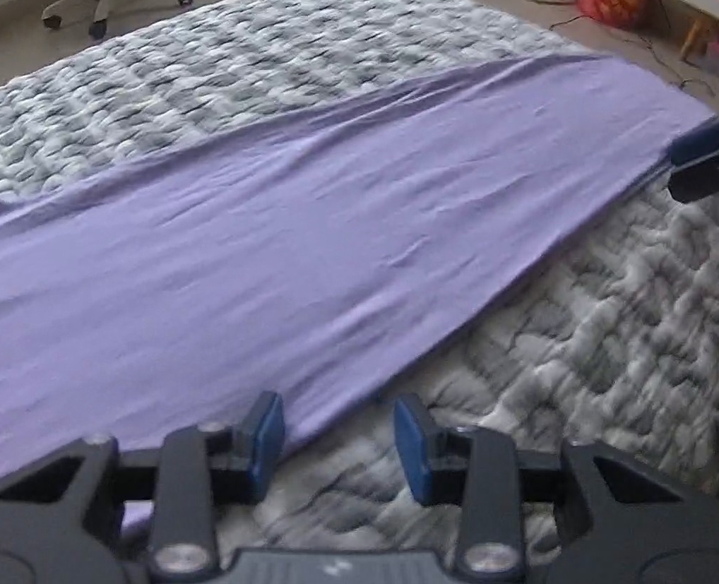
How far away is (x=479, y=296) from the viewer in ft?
0.649

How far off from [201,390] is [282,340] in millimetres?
33

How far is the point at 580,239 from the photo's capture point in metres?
0.223

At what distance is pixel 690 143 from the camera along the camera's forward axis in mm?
226

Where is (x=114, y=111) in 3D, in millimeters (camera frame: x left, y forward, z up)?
(157, 301, 116)

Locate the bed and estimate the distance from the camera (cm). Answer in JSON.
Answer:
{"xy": [660, 277], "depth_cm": 21.4}

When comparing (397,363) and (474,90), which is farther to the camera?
(474,90)

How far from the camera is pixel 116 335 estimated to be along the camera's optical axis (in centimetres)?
18.1

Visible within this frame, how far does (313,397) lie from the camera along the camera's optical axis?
17.1 cm

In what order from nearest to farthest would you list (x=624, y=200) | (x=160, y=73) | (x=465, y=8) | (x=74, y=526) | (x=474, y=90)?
(x=74, y=526)
(x=624, y=200)
(x=474, y=90)
(x=160, y=73)
(x=465, y=8)

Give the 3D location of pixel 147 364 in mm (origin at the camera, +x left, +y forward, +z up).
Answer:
(74, 175, -26)

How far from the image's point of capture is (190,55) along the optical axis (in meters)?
0.349

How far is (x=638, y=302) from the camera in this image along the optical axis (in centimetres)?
20.6

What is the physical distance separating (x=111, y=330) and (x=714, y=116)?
41.1 cm

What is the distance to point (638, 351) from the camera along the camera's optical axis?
19.4cm

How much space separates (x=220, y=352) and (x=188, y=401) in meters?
0.022

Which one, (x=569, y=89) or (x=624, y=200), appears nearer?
(x=624, y=200)

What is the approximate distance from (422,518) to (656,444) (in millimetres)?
99
